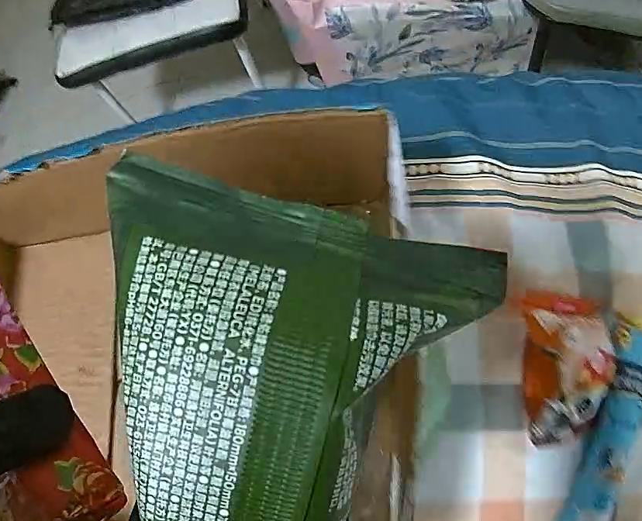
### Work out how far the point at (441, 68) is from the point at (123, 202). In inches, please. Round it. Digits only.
43

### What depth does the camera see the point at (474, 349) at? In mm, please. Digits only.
285

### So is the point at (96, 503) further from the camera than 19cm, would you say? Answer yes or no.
No.

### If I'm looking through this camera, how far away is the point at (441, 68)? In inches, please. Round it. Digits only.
40

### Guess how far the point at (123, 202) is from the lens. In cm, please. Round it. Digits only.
8

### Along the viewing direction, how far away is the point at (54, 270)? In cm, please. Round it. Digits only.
35

